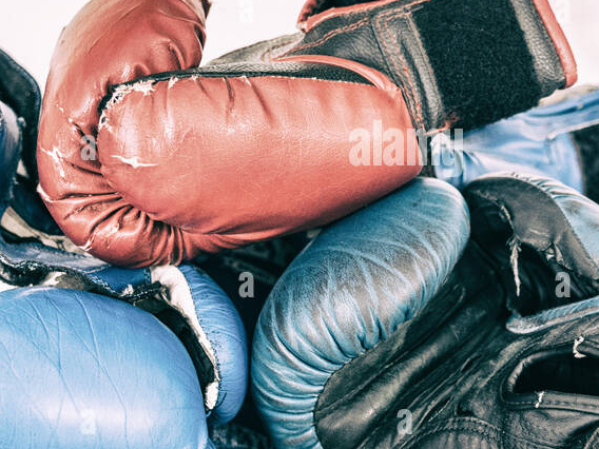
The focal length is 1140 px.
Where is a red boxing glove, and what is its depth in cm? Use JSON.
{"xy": [286, 94], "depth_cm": 56.1}
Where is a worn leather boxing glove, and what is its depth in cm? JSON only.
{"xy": [544, 401], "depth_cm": 54.6}
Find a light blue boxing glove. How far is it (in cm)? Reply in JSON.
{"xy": [25, 369], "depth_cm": 51.5}
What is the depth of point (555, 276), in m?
0.60
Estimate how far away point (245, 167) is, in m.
0.54
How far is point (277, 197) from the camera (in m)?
0.56
